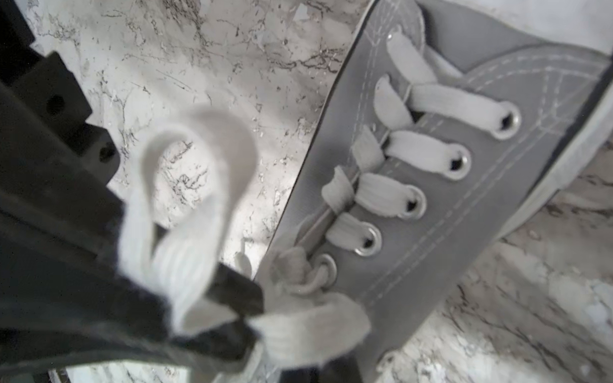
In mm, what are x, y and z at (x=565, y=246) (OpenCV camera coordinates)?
(88, 17, 117)

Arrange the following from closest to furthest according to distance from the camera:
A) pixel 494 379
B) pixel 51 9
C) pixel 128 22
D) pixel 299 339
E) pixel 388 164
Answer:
1. pixel 299 339
2. pixel 388 164
3. pixel 494 379
4. pixel 128 22
5. pixel 51 9

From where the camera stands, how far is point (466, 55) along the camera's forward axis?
9.4 centimetres

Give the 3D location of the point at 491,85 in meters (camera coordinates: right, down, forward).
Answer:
(0.050, -0.027, 0.089)

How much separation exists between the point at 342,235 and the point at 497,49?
6.5 cm

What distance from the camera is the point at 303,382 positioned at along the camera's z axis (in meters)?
0.076

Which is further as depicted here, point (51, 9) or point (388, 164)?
point (51, 9)

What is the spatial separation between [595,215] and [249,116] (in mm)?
163

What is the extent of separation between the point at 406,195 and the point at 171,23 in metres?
0.232

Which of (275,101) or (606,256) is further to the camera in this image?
(275,101)

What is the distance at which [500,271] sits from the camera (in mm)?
128

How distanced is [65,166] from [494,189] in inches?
3.91

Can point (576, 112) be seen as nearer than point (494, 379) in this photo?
Yes

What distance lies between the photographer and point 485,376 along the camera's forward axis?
0.429 feet

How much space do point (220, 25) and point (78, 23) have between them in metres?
0.220

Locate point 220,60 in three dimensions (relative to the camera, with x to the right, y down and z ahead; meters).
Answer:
(-0.056, -0.080, 0.213)

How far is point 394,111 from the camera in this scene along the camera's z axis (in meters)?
0.101

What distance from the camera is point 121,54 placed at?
0.281 meters

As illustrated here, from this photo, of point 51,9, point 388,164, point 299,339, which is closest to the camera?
point 299,339

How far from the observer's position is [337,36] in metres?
0.166

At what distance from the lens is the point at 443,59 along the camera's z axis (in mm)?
97

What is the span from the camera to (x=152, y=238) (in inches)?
2.24

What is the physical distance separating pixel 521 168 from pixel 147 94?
0.255 metres
